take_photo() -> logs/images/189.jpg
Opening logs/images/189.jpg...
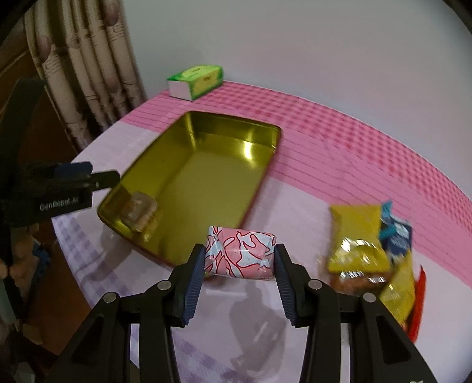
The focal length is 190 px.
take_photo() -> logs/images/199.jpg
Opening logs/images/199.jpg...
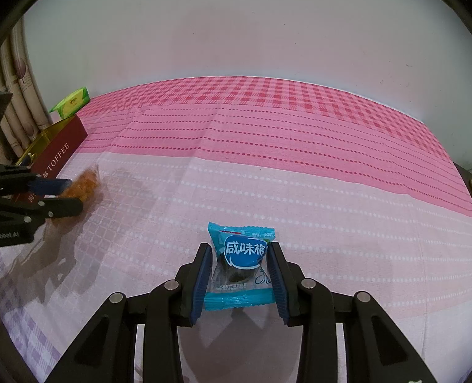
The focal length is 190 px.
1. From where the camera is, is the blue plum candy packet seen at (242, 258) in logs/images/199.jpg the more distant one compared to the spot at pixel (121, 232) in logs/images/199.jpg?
no
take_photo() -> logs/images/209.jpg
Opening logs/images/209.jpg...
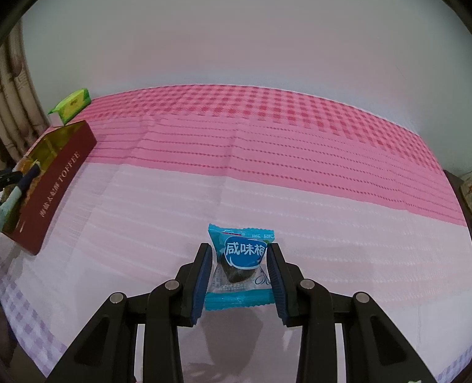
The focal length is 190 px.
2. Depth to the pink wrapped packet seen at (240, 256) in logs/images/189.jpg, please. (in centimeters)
approximately 11.3 centimetres
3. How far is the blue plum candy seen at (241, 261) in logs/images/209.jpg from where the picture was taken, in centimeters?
approximately 9.8 centimetres
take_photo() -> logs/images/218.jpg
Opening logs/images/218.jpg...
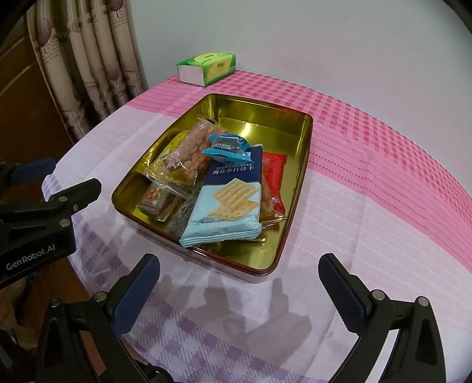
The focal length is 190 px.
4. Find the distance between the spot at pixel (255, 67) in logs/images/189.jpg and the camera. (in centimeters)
approximately 44.4 centimetres
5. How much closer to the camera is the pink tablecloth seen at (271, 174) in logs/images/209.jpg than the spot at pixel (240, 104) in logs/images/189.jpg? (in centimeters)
20.1 centimetres
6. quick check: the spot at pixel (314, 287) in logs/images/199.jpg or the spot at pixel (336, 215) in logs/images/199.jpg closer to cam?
the spot at pixel (314, 287) in logs/images/199.jpg
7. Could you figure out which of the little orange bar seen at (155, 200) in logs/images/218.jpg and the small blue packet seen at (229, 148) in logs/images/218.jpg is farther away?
the little orange bar
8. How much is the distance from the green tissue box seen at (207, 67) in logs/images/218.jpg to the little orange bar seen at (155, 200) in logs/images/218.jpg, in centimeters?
approximately 35.3 centimetres
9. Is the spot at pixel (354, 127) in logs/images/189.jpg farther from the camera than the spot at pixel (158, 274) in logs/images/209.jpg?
yes
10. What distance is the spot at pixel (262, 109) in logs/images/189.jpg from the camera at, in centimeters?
approximately 39.7 centimetres
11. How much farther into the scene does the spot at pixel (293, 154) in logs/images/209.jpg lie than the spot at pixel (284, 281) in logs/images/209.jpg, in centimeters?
approximately 15.9 centimetres
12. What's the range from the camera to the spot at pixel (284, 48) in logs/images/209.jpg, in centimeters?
approximately 31.2 centimetres
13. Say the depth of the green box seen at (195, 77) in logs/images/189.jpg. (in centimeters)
approximately 40.8 centimetres
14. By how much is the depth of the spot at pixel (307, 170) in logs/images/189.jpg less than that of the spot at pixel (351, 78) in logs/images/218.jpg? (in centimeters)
5.9 centimetres
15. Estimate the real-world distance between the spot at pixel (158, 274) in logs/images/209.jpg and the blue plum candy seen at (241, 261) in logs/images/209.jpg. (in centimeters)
approximately 8.9 centimetres
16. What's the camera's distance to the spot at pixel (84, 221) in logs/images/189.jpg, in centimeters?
approximately 23.7 centimetres
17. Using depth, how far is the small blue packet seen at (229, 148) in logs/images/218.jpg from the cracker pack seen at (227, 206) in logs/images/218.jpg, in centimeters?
approximately 5.1 centimetres
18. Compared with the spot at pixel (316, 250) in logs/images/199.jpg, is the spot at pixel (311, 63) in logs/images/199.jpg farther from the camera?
yes
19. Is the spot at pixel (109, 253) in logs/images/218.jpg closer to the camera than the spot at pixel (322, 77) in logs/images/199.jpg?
yes
